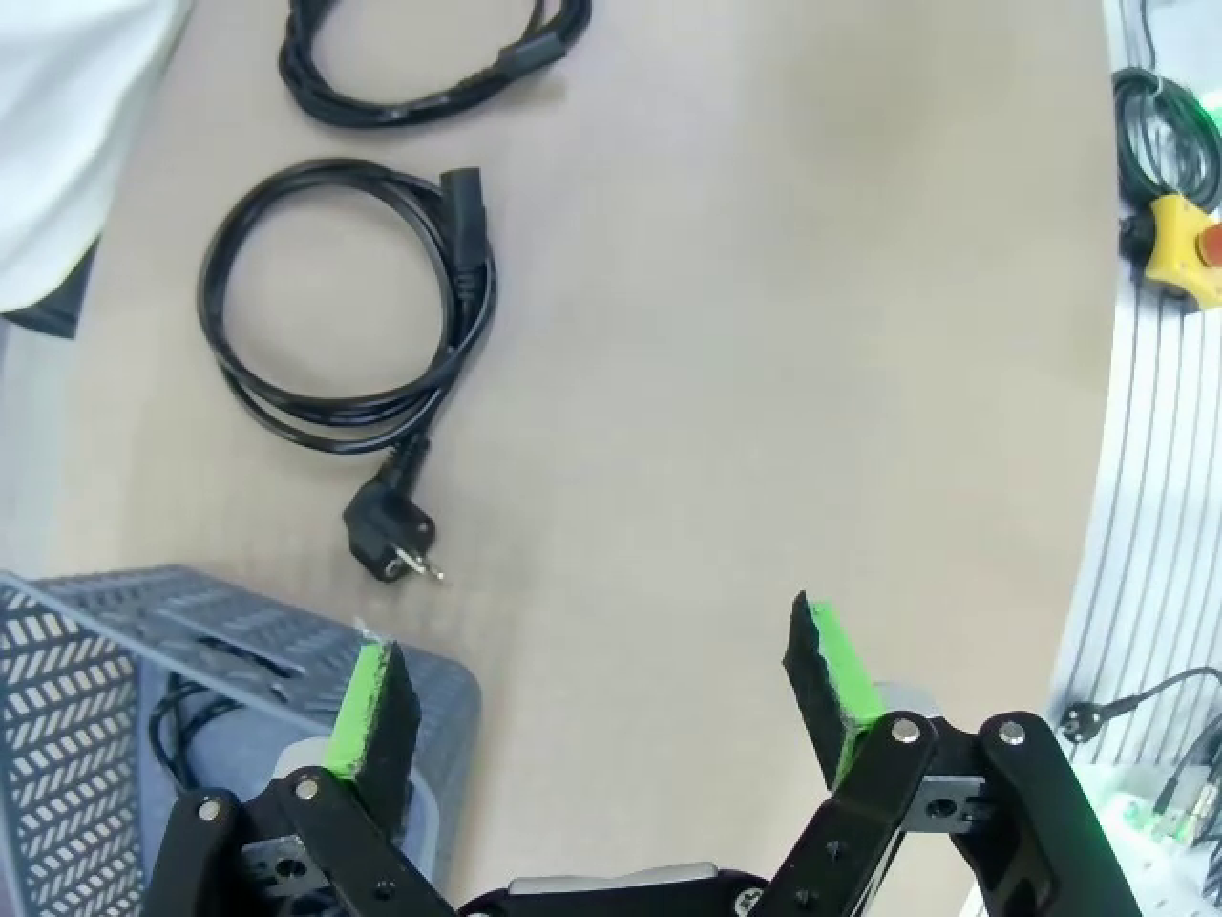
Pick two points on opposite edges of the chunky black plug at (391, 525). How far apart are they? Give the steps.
Actual span ≈ 5.4 cm
Opposite edges: (384, 463), (397, 579)
Apparent span = √((397 − 384)² + (579 − 463)²) = 117 px
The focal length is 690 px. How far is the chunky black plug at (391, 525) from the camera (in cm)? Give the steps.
Distance from the camera = focal length × actual span ÷ apparent span = 690 × 5.4 ÷ 117 = 31.8 cm
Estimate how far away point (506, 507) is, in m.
0.323
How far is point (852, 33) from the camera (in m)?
0.317
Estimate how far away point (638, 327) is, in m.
0.321
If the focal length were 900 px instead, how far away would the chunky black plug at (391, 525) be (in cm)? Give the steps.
Distance from the camera = focal length × actual span ÷ apparent span = 900 × 5.4 ÷ 117 = 41.5 cm
